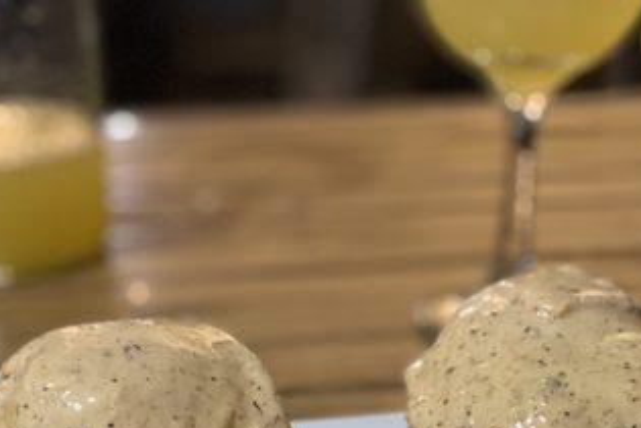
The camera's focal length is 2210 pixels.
What depth would a depth sensor at the camera report for the glass stem near column 519, row 190?
[a] 1.479 m [b] 0.359 m [c] 3.001 m [d] 0.729 m
Answer:
d
For a two-finger grasp, how wide is the glass stem near column 519, row 190?
Answer:
0.010 m.
